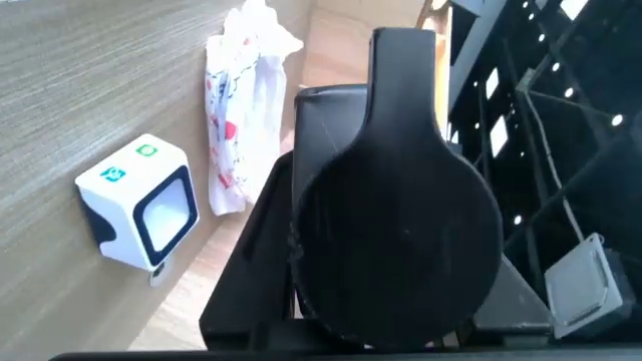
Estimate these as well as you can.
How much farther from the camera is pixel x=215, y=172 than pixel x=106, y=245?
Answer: 206 millimeters
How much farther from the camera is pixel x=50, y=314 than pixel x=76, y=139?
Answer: 48 millimeters
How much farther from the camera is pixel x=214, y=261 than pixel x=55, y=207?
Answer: 323 millimeters
